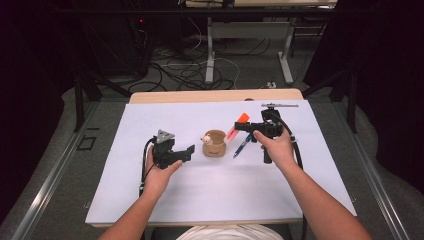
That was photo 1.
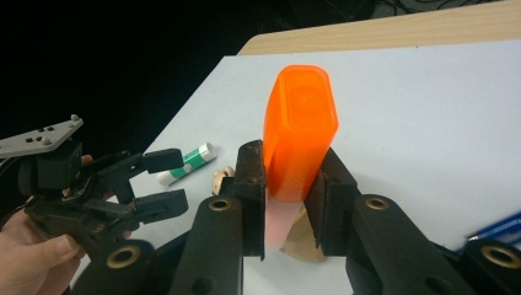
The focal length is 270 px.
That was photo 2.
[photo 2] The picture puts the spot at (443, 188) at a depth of 8 inches.
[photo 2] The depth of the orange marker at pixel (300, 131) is 3 inches.
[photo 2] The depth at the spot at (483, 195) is 8 inches.
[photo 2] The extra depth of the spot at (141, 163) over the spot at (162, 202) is 3 inches.
